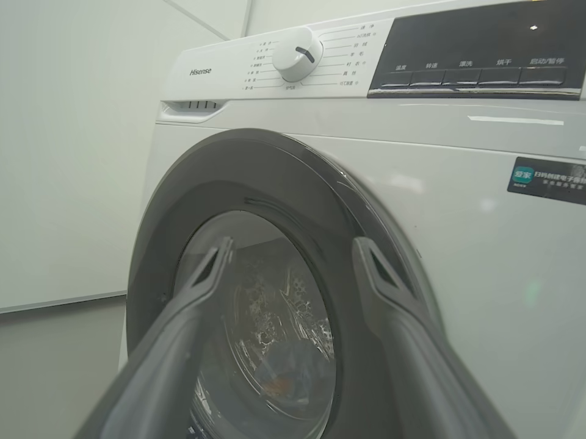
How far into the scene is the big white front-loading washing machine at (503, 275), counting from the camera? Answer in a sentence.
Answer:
The big white front-loading washing machine at (503, 275) sits 18.2 cm from the camera.
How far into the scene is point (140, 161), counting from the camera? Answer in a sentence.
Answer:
Point (140, 161) sits 106.2 cm from the camera.
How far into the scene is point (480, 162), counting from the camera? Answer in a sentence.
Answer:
Point (480, 162) sits 19.1 cm from the camera.
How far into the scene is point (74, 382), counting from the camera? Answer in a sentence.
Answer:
Point (74, 382) sits 75.9 cm from the camera.
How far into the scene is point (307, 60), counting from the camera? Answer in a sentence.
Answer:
Point (307, 60) sits 27.2 cm from the camera.
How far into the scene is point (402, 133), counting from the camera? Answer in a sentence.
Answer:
Point (402, 133) sits 22.1 cm from the camera.
